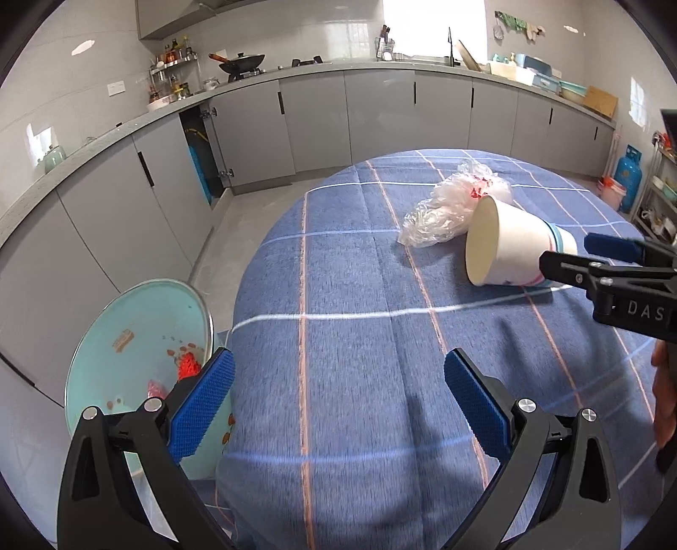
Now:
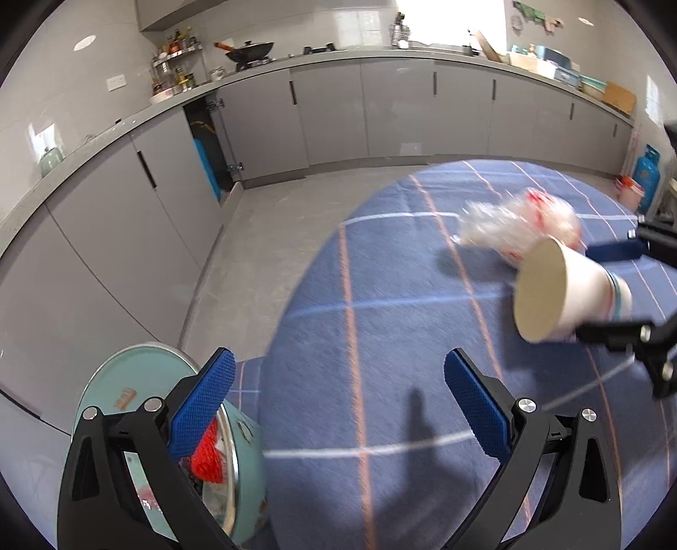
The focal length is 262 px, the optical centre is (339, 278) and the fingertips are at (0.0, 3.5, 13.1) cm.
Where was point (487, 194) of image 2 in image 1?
[428, 170]
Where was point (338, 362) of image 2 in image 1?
[292, 264]
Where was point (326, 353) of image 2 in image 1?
[284, 260]
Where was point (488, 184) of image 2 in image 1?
[430, 164]
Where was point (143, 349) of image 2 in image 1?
[146, 286]
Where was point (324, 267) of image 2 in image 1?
[290, 215]
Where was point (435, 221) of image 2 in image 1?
[378, 187]
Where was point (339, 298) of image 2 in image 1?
[298, 231]
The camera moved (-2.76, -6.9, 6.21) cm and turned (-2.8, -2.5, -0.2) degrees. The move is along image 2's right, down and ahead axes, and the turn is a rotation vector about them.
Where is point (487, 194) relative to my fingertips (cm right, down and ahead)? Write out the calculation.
In image 1: (428, 170)
Lens distortion: too large to triangulate
Estimated depth ≈ 24.5 cm
Right of the camera ≈ 16.3 cm
Down from the camera ≈ -9.2 cm
Offset = (right, down, depth) - fingertips = (16.3, -9.2, 24.5) - (0.0, 3.5, 13.1) = (16.3, -12.7, 11.4) cm
Between the fingers? no
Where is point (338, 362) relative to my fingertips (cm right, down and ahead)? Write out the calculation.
In image 1: (292, 264)
Lens distortion: small
Corrected for the turn = (292, 264) rotated by (2.8, 2.5, 0.2) degrees = (304, 251)
Disparity in y = 251 - 362 = -111 px
Pixels from centre = 251 - 278 = -27 px
Depth = (focal length × move down - pixels from centre × move ahead) / disparity = (262 × (-6.9) - (-27) × 6.21) / (-111) = (-1807.8 - (-167.67)) / (-111) = -1640.13 / (-111) = 14.8 cm
Right of the camera ≈ 0.0 cm
Down from the camera ≈ 4.9 cm
Offset = (right, down, depth) - fingertips = (0.0, 4.9, 14.8) - (0.0, 3.5, 13.1) = (0.0, 1.4, 1.7) cm
Between the fingers? no
